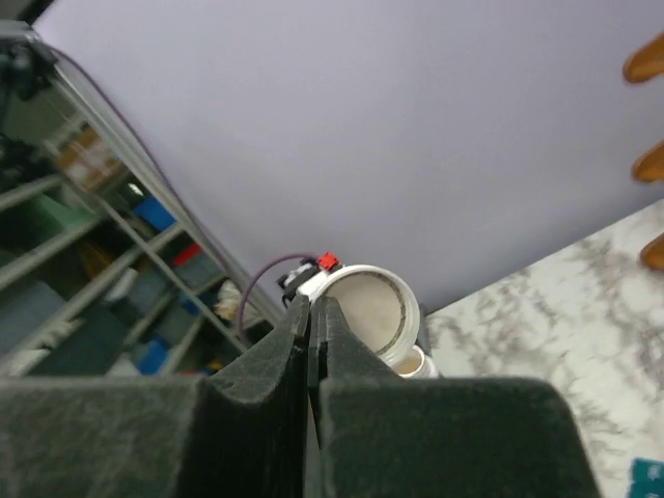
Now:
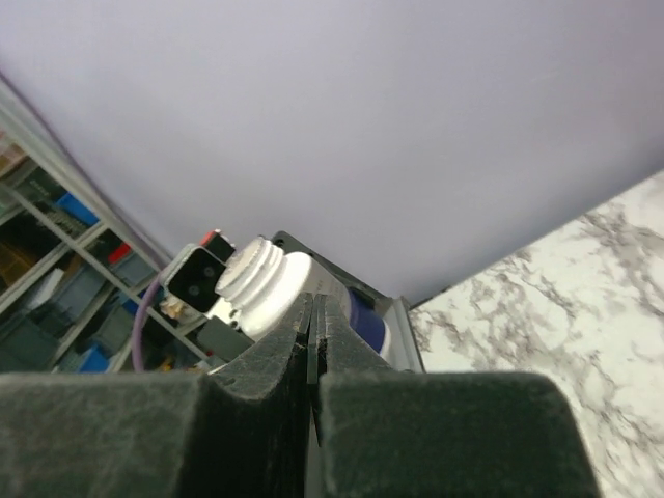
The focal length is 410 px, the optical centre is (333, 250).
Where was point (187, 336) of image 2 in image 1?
[237, 336]
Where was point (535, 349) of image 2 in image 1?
[520, 348]
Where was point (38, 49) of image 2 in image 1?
[152, 101]
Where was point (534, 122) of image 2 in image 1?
[535, 161]
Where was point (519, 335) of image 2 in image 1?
[509, 337]
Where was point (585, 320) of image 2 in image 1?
[563, 326]
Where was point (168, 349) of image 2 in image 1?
[218, 347]
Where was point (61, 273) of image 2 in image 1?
[134, 272]
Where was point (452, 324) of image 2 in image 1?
[459, 327]
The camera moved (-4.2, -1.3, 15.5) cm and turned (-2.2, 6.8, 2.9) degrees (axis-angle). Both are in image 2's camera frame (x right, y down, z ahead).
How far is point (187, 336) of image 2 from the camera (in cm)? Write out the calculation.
Same point in image 1: (237, 336)
Lens distortion: small
Without the rotation = (237, 336) rotated by (2.2, -6.8, -2.9) degrees = (189, 329)
Shift in y = 329 - 336 = -7 px, too small to triangulate
Depth ≈ 255.9 cm
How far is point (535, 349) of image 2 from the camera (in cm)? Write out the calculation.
Same point in image 1: (520, 348)
Lens distortion: small
Without the rotation = (520, 348) rotated by (2.2, -6.8, -2.9) degrees = (467, 320)
Shift in x = 467 - 535 = -68 px
Pixels from centre = 467 - 333 = 134 px
Depth = (focal length × move right - pixels from centre × move ahead) / shift = (410 × (-4.2) - 134 × 15.5) / (-68) = (-1722 - 2077) / (-68) = -3799 / (-68) = 55.9 cm
